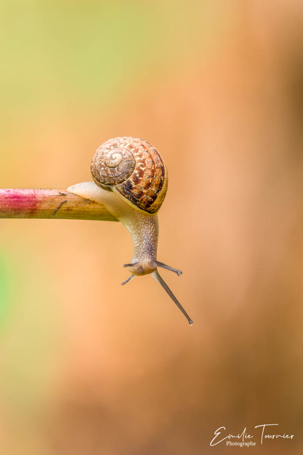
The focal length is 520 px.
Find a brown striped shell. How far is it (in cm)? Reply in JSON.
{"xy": [131, 171], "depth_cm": 13.3}
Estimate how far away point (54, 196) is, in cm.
11.6
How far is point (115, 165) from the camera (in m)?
0.13
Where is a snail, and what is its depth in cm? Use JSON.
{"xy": [131, 200], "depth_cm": 13.5}
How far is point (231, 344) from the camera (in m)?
0.20
